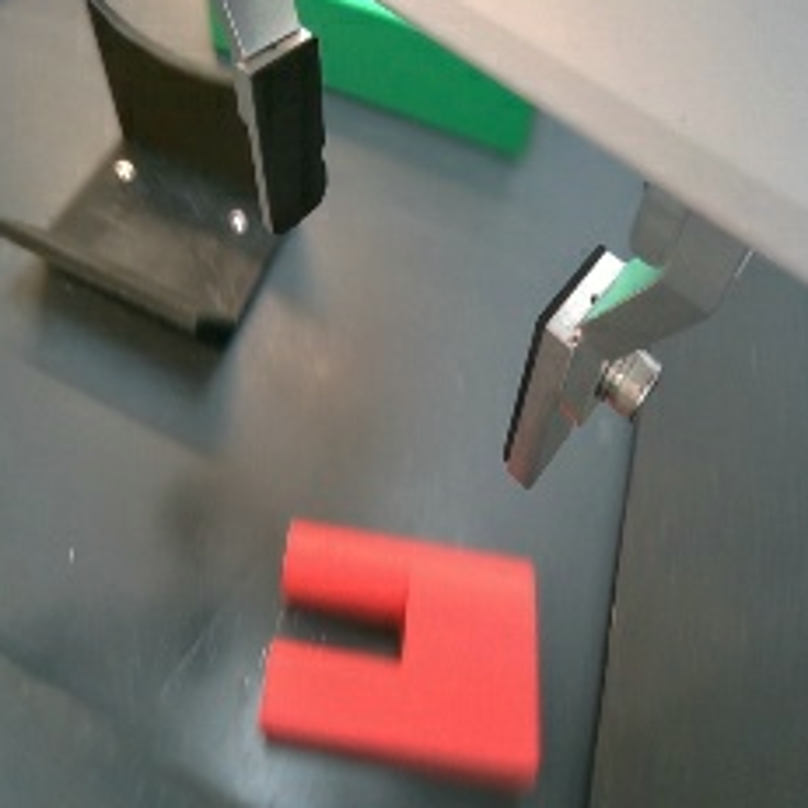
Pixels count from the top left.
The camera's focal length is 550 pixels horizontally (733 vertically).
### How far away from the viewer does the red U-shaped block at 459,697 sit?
In camera coordinates, the red U-shaped block at 459,697 has a depth of 0.198 m.

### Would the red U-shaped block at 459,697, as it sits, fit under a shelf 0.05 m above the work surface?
Yes.

